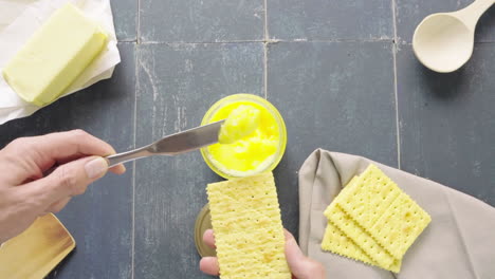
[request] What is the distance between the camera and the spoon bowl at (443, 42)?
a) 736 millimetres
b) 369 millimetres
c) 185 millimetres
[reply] a
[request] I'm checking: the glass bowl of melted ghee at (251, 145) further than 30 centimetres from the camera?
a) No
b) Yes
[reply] b
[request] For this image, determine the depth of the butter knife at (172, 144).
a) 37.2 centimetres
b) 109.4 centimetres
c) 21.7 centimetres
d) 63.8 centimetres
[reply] d
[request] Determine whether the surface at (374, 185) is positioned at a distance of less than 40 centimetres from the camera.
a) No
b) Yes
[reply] a
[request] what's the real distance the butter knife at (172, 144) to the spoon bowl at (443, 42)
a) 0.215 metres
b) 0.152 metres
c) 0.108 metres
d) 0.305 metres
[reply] d
